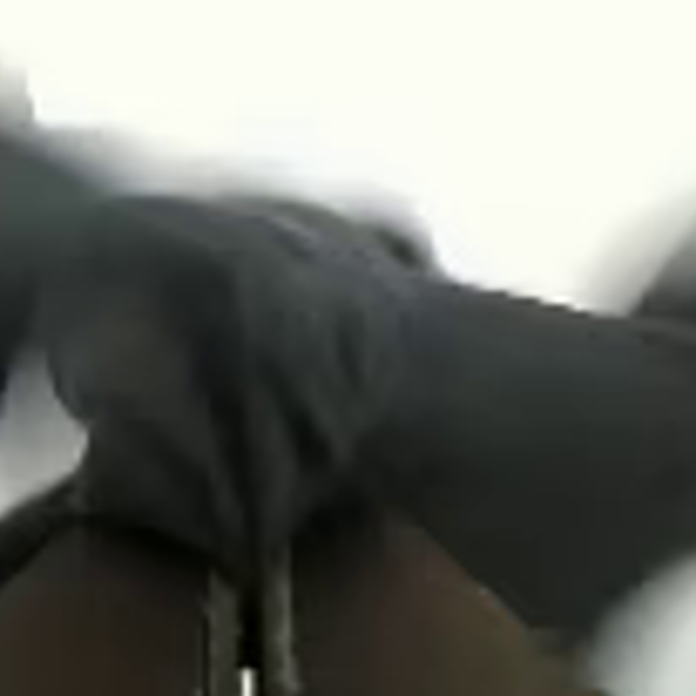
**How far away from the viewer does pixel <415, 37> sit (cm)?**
around 75.2 cm

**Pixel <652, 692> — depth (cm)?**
around 69.0 cm

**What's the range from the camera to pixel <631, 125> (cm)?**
around 78.6 cm

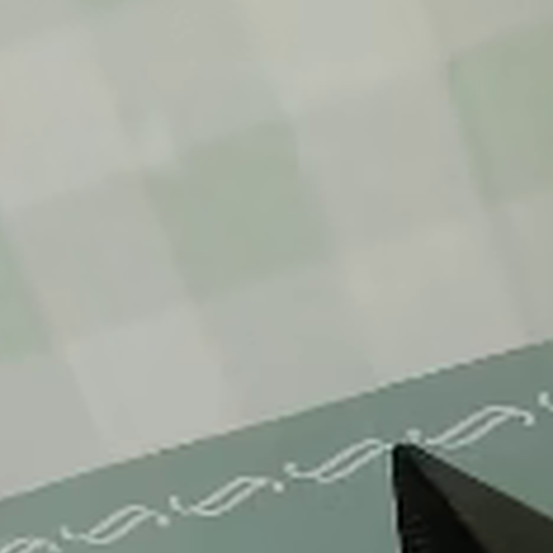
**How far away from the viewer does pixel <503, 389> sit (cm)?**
around 30.2 cm

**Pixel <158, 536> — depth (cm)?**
around 32.4 cm

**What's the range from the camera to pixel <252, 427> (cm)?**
around 31.0 cm

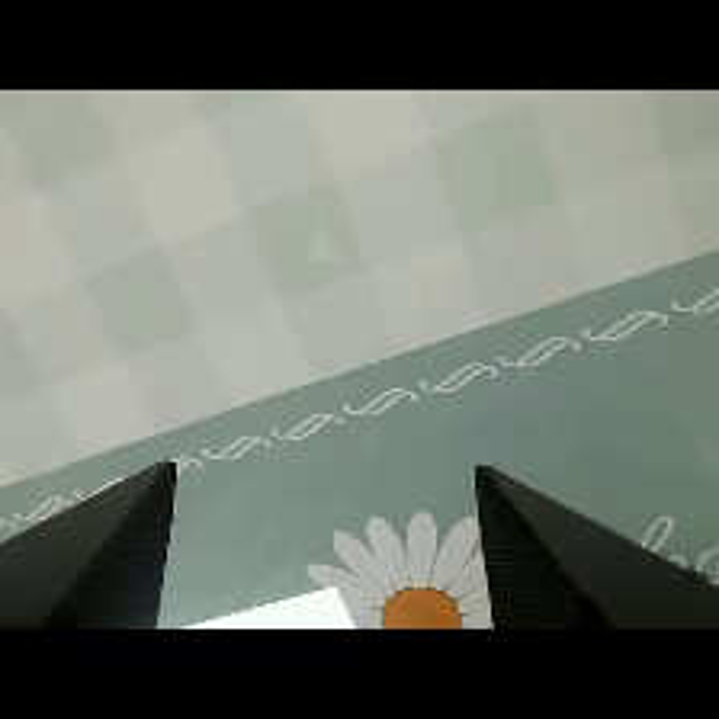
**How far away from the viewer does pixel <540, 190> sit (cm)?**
around 29.5 cm

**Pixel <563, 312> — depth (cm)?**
around 31.1 cm

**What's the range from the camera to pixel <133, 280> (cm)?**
around 32.8 cm

